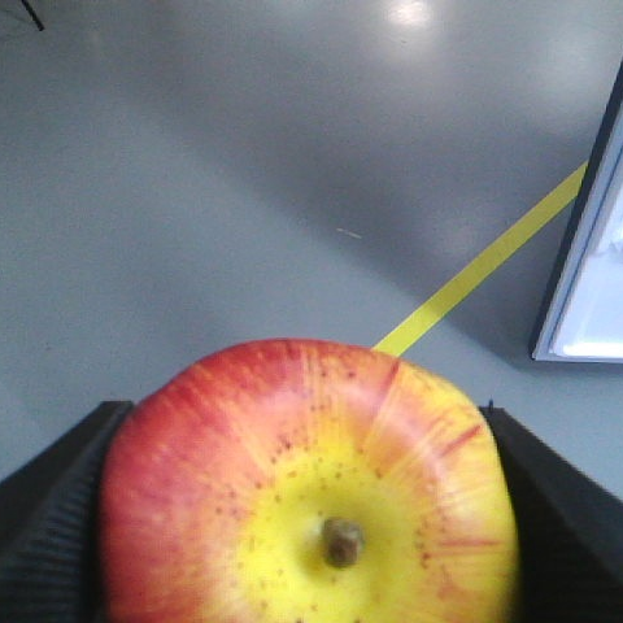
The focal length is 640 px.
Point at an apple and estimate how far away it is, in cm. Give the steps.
Position in the image: (308, 482)
Opposite edges: (103, 480), (504, 480)
Span in the image = 504 - 103 = 401 px
True span: about 6.0 cm
Distance = focal length * true span / span in the image = 640 * 6.0 / 401 = 9.6 cm
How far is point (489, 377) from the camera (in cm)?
129.2
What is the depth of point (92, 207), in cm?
172.7
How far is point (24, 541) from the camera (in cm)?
7.3
